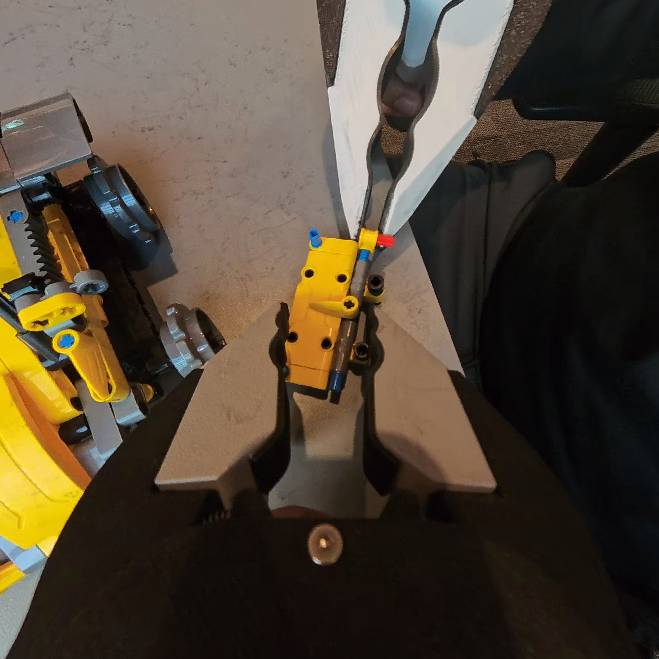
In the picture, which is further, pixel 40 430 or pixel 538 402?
pixel 538 402

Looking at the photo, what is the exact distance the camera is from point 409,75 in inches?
6.42

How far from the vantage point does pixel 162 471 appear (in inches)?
2.51

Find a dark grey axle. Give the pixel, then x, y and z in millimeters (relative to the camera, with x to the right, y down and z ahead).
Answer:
(351, 325), at (10, -2, 133)

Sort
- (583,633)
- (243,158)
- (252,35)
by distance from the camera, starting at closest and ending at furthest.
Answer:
(583,633) < (243,158) < (252,35)

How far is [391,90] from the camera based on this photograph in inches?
6.91

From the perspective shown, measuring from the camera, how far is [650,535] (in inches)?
6.32

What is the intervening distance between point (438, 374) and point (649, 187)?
207 millimetres

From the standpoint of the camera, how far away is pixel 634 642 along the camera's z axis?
210 mm

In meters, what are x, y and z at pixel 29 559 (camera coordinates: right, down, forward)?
(-0.098, 0.076, 0.095)

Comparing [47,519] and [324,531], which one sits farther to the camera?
[47,519]

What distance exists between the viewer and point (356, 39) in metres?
0.125

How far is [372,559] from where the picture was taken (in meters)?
0.047

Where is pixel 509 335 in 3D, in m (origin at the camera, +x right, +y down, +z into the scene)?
(0.142, 0.005, 0.233)

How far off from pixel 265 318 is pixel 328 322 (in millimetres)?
29

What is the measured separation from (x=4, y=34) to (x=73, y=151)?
0.195 metres

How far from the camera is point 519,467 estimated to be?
0.213ft

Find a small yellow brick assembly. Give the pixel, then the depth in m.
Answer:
(321, 320), 0.135 m

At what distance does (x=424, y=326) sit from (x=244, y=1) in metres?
0.259
